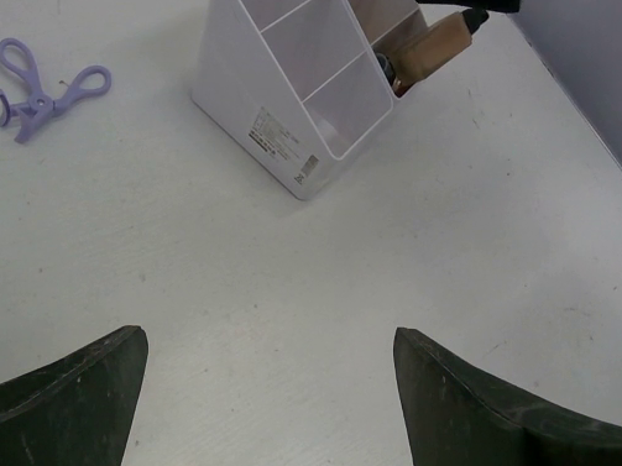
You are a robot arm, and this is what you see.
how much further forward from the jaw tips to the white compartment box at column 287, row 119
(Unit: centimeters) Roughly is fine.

Around 25 centimeters to go.

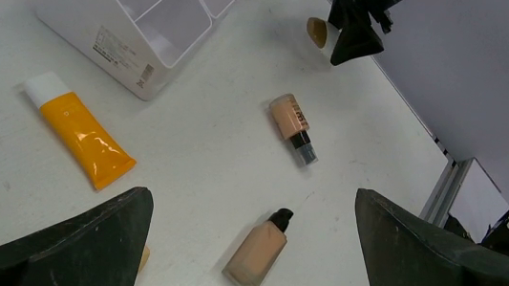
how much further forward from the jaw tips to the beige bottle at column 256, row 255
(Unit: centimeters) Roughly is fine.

Around 8 centimeters to go.

